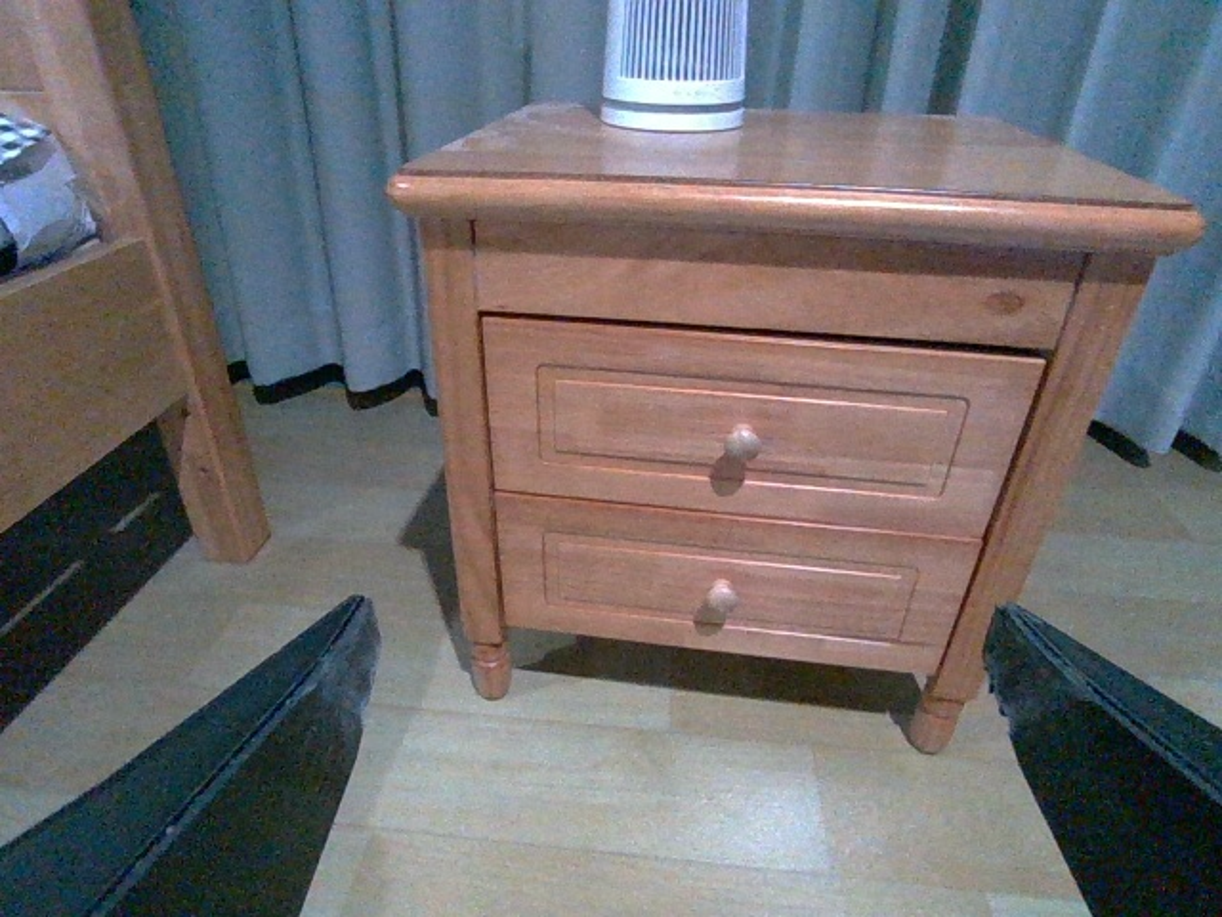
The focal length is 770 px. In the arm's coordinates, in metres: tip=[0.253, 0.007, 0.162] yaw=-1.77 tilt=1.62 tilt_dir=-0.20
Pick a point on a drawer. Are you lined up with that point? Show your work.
Drawer: at (632, 421)
Going straight down, the gripper lands: below the picture
Offset right in the picture ≈ 0.011 m
Offset up in the picture ≈ 0.382 m
Picture right, in the arm's axes = (cos(yaw), sin(yaw)) = (cos(-1.77), sin(-1.77)) = (-0.198, -0.980)
Picture up, in the arm's axes = (-sin(yaw), cos(yaw)) = (0.980, -0.198)
Move = offset right * picture right + offset up * picture up = 0.011 * (-0.198, -0.980) + 0.382 * (0.980, -0.198) = (0.372, -0.086) m
Target = tip + move = (0.253, 0.007) + (0.372, -0.086) = (0.625, -0.079) m
Length of the move = sqrt(0.372^2 + (-0.086)^2) = 0.382 m
Lined up (within 0.02 m)? 0.382 >= 0.02, so no
